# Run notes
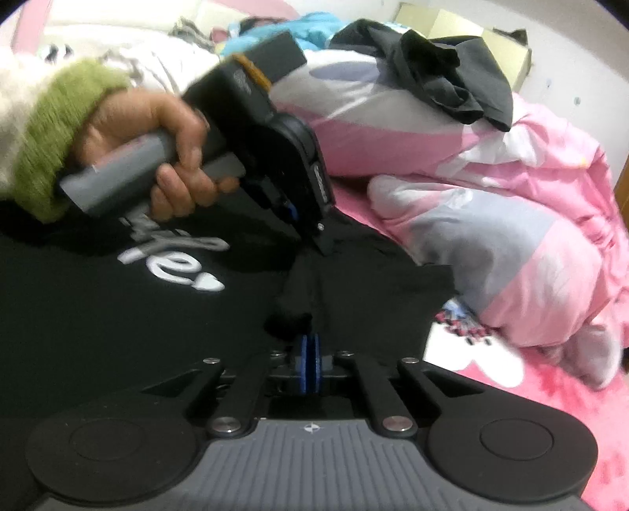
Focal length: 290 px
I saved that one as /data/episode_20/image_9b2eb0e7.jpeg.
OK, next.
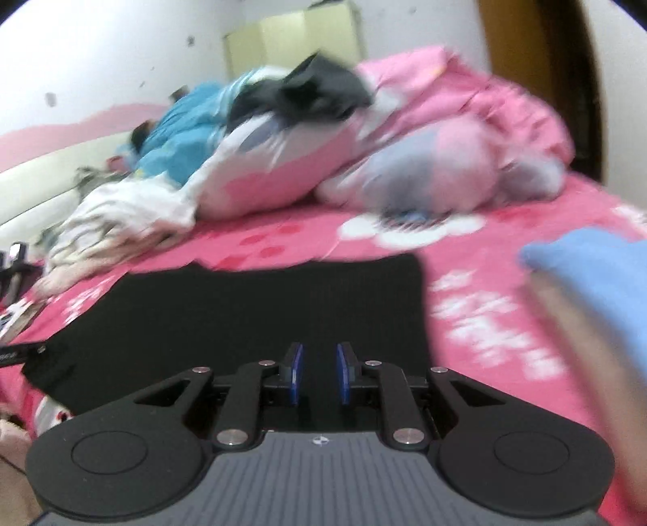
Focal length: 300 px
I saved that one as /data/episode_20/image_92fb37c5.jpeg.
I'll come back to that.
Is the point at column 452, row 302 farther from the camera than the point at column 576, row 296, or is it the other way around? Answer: The point at column 452, row 302
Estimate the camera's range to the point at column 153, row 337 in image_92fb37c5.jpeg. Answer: Roughly 28.0 cm
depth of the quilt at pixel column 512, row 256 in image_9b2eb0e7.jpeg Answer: Roughly 25.0 cm
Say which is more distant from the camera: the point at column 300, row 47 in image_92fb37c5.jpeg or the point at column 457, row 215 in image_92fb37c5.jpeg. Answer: The point at column 300, row 47 in image_92fb37c5.jpeg
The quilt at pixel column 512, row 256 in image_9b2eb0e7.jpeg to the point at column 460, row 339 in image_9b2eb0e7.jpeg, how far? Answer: Roughly 10.1 cm
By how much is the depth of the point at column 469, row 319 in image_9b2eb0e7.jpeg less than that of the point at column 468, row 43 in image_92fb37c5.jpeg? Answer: 132.8 cm
